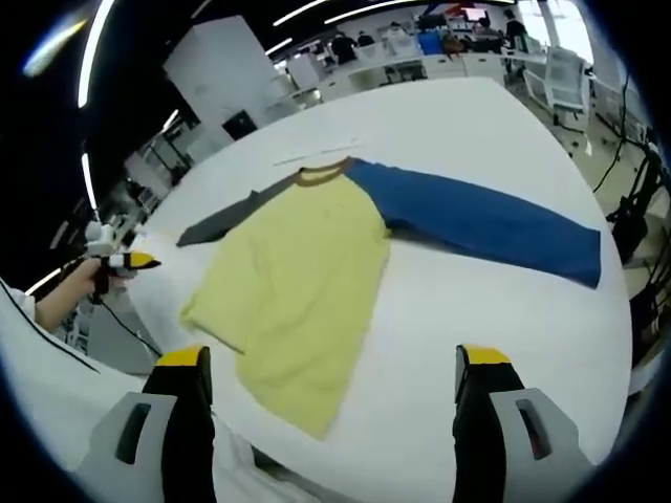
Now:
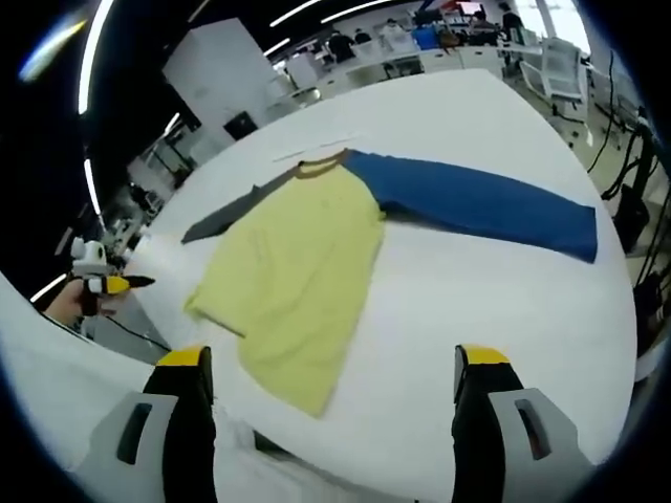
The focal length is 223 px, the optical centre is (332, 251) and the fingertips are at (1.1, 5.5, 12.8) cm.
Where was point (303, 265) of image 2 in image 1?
[305, 281]
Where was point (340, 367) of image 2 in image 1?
[343, 391]
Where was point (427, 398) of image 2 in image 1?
[430, 419]
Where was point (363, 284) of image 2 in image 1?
[367, 305]
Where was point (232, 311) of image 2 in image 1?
[229, 325]
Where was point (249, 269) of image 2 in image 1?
[247, 281]
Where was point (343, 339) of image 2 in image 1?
[347, 362]
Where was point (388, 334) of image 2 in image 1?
[393, 357]
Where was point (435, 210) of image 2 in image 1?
[442, 229]
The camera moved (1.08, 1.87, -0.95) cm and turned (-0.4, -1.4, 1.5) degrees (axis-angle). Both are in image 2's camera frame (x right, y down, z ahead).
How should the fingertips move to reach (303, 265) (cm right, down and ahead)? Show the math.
Match in image 1: (305, 281)
Lens distortion: small
Without the rotation = (305, 281) rotated by (0.4, 1.4, -1.5) degrees = (311, 280)
Disparity in y = 280 - 265 = 15 px
Pixels from centre = 280 - 251 = 29 px
Depth = (focal length * move down - pixels from centre * move ahead) / disparity = (223 * 1.87 - 29 * (-0.95)) / 15 = (417.01 - (-27.55)) / 15 = 444.56 / 15 = 29.6 cm
Right of the camera = (x - centre x) * depth / focal length = (303 - 332) * 29.6 / 223 = -3.8 cm
Down from the camera = (y - centre y) * depth / focal length = (265 - 251) * 29.6 / 223 = 1.9 cm
From the fingertips = (right, down, depth) - fingertips = (-3.8, 1.9, 29.6) - (1.1, 5.5, 12.8) = (-4.9, -3.6, 16.8) cm
Between the fingers? no
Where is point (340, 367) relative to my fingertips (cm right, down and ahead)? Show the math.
Match in image 1: (343, 391)
Lens distortion: too large to triangulate
Depth ≈ 19.0 cm
Right of the camera ≈ 0.7 cm
Down from the camera ≈ 11.0 cm
From the fingertips = (right, down, depth) - fingertips = (0.7, 11.0, 19.0) - (1.1, 5.5, 12.8) = (-0.4, 5.5, 6.2) cm
Between the fingers? no
